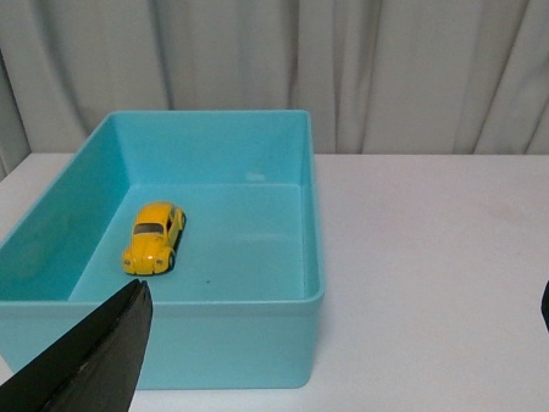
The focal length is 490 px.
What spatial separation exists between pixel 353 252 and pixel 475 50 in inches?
11.80

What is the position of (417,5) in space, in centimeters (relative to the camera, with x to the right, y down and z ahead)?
(16.6, -23.3, 54.6)

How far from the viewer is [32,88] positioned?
2.030 feet

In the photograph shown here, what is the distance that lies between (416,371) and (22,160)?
0.576 metres

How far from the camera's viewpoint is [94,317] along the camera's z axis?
8.7 cm

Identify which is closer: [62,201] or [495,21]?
[62,201]

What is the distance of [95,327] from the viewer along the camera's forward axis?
0.085 m

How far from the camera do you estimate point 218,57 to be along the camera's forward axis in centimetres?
59.1

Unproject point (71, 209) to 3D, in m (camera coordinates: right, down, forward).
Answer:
(-0.190, 0.002, 0.465)

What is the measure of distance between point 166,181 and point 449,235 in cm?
34.9

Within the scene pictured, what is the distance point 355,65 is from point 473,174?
0.767 feet

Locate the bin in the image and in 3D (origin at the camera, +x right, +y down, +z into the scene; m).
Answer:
(273, 334), at (0.000, 0.087, 0.334)

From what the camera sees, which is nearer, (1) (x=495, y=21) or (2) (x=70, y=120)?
(1) (x=495, y=21)

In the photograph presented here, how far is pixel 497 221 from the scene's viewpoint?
1.849 ft

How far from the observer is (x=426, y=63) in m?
0.587

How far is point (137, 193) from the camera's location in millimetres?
610

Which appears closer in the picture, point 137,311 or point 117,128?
point 137,311

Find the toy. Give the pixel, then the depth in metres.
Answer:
(156, 235), 0.471 metres

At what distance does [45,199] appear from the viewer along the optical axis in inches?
16.72
